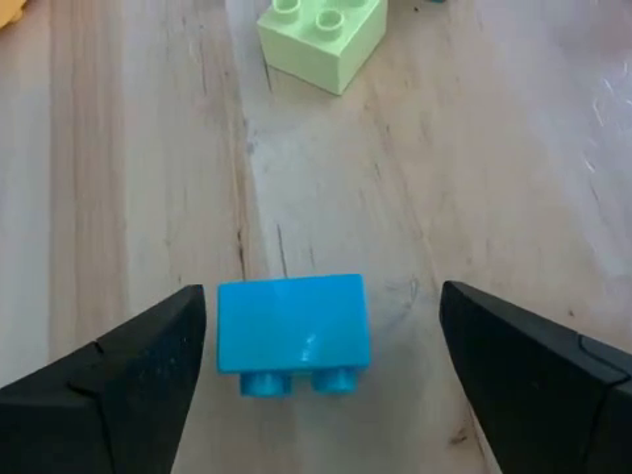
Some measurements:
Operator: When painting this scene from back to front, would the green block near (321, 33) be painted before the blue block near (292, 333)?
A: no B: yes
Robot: B
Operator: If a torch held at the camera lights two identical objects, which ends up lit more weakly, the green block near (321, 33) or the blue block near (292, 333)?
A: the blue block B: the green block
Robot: B
